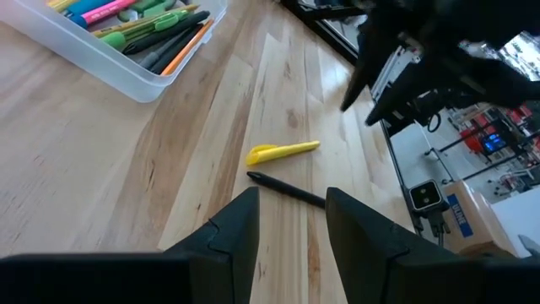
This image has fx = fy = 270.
You point straight at the box located at (x=27, y=13) after moving 6.9 inches left and 3.2 inches up.
In gripper coordinates, the offset from the fingertips to the pink pencil located at (x=89, y=16) is 6.5 inches left, 3.4 inches up and 6.2 inches forward.
Compared with the jaws, the orange pencil located at (x=186, y=50) is off to the left.
The Euclidean distance from the gripper fingertips to the yellow marker located at (x=265, y=152) is 7.0 inches.
The side offset from the fingertips to the black pen located at (x=261, y=178) works out to 0.8 inches left.
Looking down the gripper's axis, the fingertips are behind the black pen located at (x=261, y=178) by 5.7 inches.
